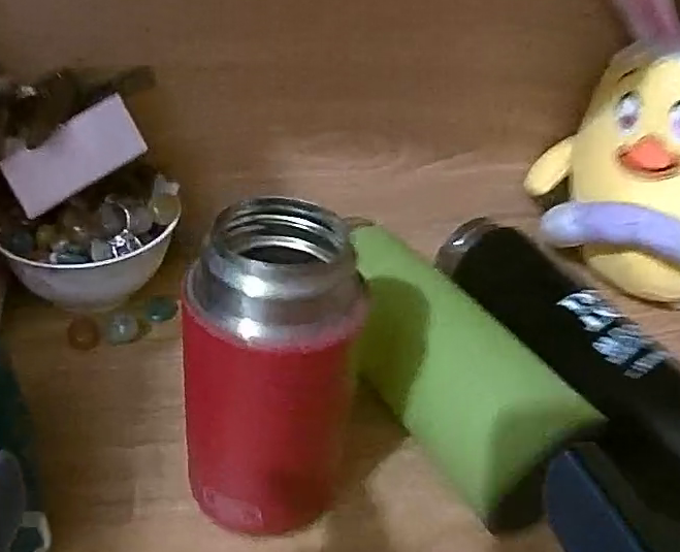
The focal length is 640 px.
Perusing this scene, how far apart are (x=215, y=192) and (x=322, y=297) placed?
0.815 feet

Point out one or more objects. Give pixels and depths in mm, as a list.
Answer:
- green cup [462,365]: 259 mm
- red cup [265,365]: 186 mm
- yellow chick plush [677,182]: 358 mm
- black cup [600,351]: 278 mm

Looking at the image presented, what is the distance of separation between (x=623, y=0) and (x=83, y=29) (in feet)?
1.213

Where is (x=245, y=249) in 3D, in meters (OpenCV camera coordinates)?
(-0.028, -0.008, 0.189)

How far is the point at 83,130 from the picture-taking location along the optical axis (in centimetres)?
29.5

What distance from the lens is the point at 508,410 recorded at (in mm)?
238

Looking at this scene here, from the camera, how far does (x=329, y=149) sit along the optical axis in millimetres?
426

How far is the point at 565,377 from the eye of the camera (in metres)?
0.282

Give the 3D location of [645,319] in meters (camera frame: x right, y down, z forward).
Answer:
(0.216, 0.030, 0.410)

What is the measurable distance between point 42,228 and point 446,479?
9.30 inches

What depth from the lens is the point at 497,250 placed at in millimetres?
343

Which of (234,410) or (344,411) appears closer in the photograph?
(234,410)

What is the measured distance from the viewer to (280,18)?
366mm

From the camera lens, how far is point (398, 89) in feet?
1.372

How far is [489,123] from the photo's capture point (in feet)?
1.496

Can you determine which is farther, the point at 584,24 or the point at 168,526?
the point at 584,24

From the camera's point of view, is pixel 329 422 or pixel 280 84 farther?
pixel 280 84

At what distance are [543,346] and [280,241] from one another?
6.37 inches
